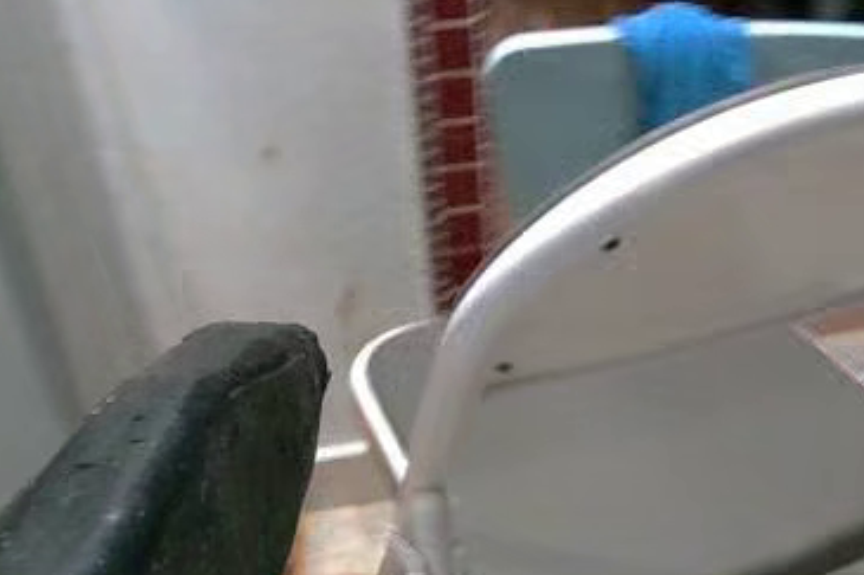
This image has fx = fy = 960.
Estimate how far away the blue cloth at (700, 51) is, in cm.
81.9
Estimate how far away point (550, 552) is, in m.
0.621
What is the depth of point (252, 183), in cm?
99.0
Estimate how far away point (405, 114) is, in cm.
100.3
